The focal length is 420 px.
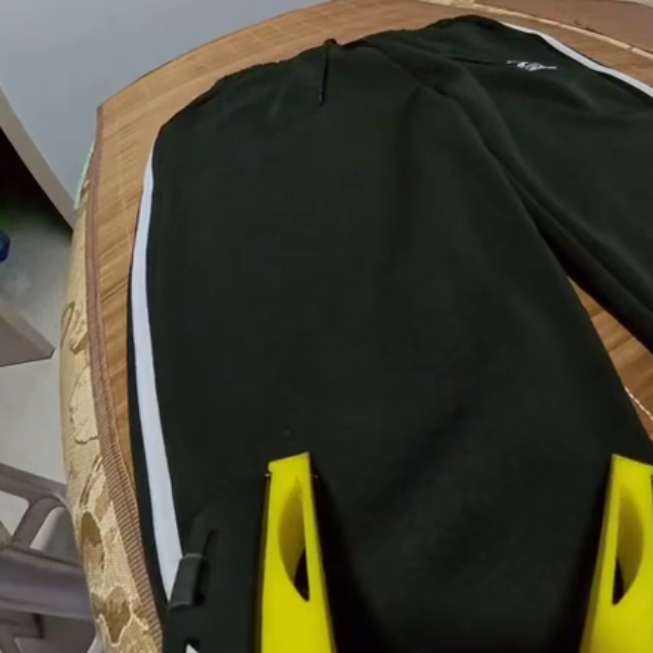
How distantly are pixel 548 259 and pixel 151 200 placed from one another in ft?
1.319

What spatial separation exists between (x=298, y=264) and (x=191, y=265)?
0.326ft

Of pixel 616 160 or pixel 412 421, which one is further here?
pixel 616 160

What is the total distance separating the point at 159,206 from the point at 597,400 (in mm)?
440

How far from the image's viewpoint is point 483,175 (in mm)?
308

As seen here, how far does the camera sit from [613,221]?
0.269 metres

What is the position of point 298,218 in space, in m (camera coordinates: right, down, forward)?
(-0.025, -0.088, 0.351)

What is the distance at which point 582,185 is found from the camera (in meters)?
0.304

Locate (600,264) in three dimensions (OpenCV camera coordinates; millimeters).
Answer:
(176, -53, 243)

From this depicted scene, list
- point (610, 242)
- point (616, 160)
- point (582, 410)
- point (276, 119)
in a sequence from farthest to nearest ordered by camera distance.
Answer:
point (276, 119)
point (616, 160)
point (610, 242)
point (582, 410)

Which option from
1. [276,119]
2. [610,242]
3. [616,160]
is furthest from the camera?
[276,119]

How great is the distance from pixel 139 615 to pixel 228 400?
0.451 ft

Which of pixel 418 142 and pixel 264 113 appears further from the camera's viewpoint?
pixel 264 113

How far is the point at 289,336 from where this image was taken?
0.272 m

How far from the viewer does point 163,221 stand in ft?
1.366

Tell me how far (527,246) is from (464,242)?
0.043 m

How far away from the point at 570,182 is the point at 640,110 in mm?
237

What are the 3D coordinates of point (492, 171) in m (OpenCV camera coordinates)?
(0.118, -0.127, 0.307)

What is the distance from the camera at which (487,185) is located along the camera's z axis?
0.301m

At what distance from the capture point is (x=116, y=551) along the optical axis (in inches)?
8.98

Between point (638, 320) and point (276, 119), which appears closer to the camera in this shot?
point (638, 320)

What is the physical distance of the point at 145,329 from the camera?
12.68 inches

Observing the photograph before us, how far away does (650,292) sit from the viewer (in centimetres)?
21.7
